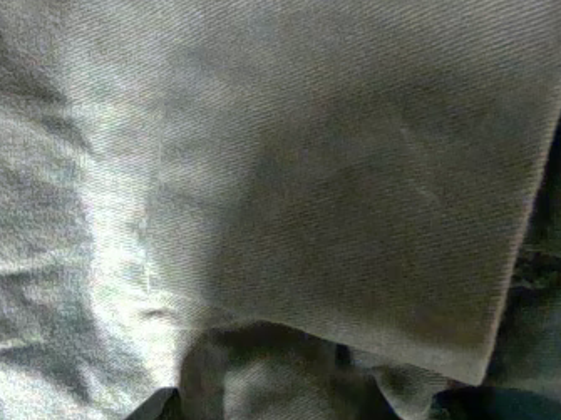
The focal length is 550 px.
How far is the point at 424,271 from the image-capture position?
7.9cm

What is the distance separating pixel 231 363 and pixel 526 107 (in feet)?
0.204

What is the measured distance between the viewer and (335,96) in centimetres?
8.2

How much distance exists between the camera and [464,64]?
7.5 centimetres

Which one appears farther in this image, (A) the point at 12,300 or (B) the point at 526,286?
(A) the point at 12,300

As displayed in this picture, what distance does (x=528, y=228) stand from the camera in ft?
0.262

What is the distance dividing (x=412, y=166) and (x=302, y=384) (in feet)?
0.134

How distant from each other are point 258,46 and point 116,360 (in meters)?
0.064

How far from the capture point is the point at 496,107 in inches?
2.94

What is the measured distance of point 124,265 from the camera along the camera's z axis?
10.0 cm

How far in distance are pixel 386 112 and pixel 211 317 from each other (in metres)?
0.045

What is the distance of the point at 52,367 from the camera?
0.106 meters

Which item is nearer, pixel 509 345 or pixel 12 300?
pixel 509 345

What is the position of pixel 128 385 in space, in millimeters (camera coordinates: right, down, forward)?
(-29, 34, 104)

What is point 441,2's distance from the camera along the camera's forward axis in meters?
0.075

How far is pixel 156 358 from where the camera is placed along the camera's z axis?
101 mm

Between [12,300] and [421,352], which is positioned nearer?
[421,352]

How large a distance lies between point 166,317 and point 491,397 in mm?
57

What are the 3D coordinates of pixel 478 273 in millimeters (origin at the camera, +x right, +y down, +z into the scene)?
(28, 9, 76)

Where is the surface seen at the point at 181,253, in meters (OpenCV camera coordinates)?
(-0.017, 0.008, 0.094)
